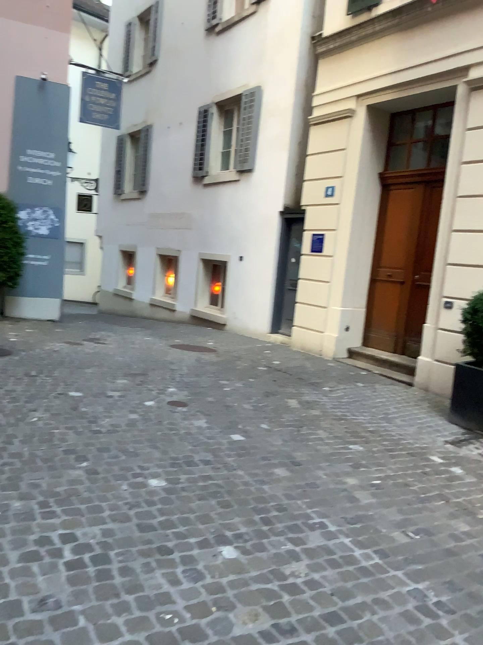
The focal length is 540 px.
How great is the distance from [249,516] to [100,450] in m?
1.05

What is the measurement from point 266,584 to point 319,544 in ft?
1.61

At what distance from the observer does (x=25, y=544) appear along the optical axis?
7.29ft

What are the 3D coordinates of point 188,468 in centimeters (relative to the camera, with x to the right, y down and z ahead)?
(-32, 93, 326)

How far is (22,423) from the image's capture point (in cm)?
352

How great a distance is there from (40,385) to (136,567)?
259 cm

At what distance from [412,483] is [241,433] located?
128 cm

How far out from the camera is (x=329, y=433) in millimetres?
4402

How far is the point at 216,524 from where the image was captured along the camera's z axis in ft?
8.72

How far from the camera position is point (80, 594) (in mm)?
1971

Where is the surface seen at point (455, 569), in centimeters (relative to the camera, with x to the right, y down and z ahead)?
(103, 122, 258)

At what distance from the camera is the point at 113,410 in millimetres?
4145

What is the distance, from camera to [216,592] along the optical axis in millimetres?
2123

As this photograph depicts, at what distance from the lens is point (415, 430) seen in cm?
475

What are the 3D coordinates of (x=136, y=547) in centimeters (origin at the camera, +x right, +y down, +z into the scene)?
(-46, 101, 233)

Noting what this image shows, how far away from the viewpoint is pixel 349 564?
8.18 ft
